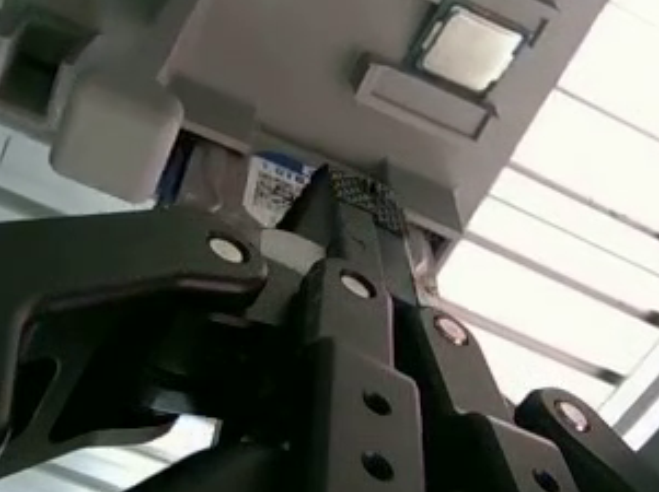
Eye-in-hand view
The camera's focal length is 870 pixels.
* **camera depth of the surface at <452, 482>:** 10.7 cm
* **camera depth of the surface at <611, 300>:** 42.7 cm
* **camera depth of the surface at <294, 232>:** 15.9 cm
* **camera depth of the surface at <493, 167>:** 38.0 cm
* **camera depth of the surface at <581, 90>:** 37.0 cm
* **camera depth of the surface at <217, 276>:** 11.2 cm
